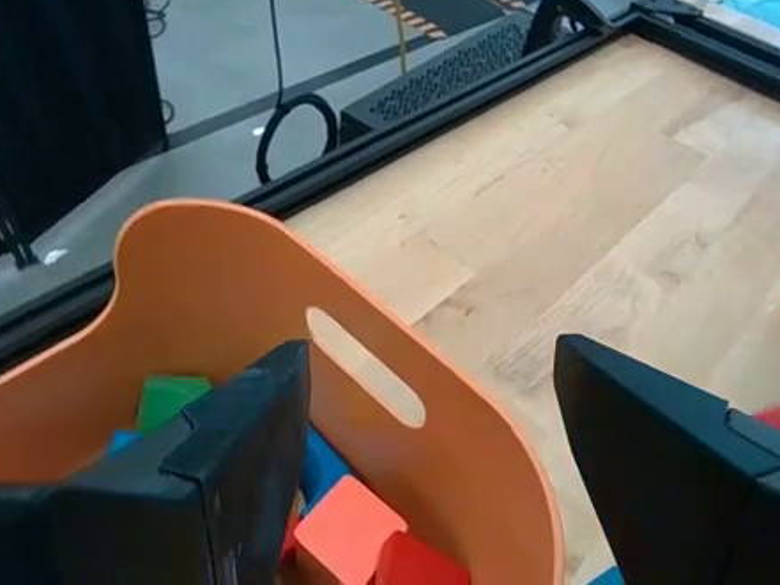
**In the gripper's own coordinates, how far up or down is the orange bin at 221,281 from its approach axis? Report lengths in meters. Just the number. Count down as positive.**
0.027

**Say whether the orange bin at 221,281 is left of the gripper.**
Yes

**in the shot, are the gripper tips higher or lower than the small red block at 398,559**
Higher

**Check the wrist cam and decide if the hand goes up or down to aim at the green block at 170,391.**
down

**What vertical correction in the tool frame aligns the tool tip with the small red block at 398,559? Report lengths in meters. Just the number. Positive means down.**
0.095

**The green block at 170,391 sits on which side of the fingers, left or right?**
left

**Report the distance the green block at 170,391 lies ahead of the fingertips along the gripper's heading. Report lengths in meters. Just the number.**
0.117

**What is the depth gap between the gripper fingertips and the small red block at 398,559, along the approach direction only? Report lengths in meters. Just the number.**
0.045

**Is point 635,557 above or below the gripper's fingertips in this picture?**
Below

